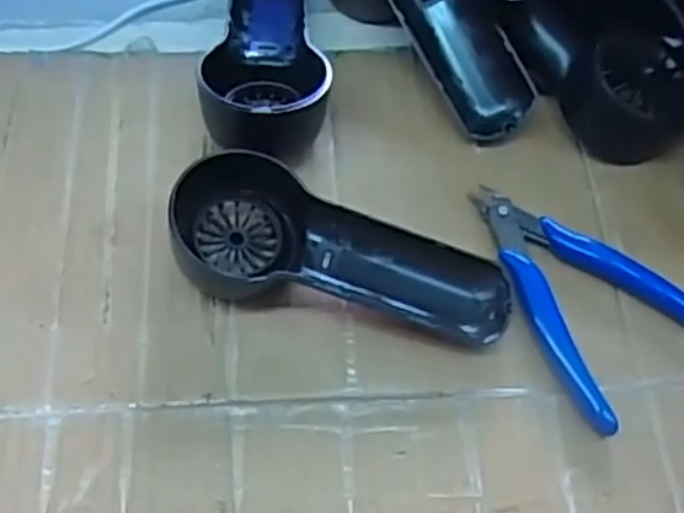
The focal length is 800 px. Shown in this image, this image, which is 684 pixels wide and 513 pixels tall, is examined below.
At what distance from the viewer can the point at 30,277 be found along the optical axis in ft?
1.16

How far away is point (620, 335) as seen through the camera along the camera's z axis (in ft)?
1.19

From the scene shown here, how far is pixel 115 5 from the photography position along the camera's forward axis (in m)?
0.44

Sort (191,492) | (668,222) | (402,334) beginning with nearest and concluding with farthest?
(191,492) < (402,334) < (668,222)

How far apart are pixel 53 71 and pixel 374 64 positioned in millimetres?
168

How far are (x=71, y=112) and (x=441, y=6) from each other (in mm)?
196

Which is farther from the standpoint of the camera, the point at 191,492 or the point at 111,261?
the point at 111,261

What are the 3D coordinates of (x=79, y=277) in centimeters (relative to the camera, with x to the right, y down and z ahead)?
(-11.8, 0.9, 35.6)

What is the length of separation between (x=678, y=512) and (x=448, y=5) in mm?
263

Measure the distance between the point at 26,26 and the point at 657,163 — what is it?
13.40 inches

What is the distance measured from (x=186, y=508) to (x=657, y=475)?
0.19 metres

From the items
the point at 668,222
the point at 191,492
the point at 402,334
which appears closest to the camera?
the point at 191,492

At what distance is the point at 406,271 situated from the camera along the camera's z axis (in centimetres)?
35.7

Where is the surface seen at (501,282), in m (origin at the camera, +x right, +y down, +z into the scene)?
(0.071, 0.011, 0.358)

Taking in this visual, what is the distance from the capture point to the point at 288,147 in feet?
1.26

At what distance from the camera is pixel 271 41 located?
407mm

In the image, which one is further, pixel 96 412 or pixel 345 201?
pixel 345 201

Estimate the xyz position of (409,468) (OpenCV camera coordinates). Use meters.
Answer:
(0.027, 0.087, 0.327)

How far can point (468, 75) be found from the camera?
412 millimetres

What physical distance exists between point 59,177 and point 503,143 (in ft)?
0.72

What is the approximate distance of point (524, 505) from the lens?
323 millimetres

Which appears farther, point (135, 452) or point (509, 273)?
point (509, 273)

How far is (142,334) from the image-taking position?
0.35 meters
